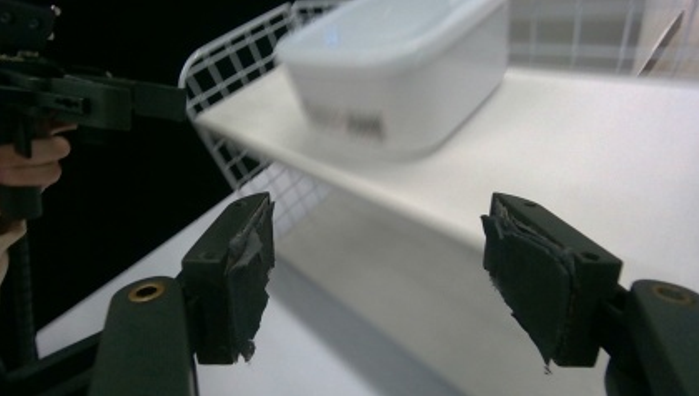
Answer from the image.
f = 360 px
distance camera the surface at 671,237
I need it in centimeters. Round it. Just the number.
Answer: 18
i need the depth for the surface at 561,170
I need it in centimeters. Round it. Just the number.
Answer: 22
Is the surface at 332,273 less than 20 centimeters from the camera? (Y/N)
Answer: N
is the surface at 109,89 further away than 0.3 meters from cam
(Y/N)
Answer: N
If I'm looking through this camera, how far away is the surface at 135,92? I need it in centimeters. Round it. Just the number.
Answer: 26
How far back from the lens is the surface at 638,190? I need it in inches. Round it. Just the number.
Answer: 8
